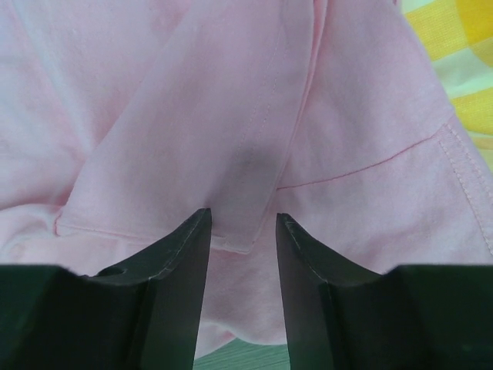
- how much further does the gripper need to advance to be level with the pink cloth at (149, 112)
A) 0.009 m
B) 0.034 m
C) 0.017 m
- B) 0.034 m
- Is the pink cloth at (149, 112) left or right of the gripper, and by how much?
A) right 0.043 m
B) left 0.043 m
- B) left 0.043 m
